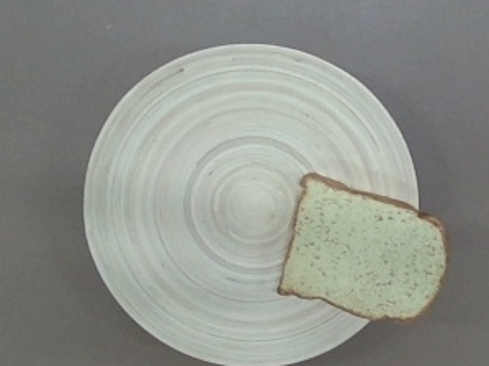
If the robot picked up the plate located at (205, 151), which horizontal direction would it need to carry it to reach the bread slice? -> right
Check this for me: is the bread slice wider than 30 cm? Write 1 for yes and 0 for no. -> 0
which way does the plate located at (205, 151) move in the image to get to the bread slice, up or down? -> down
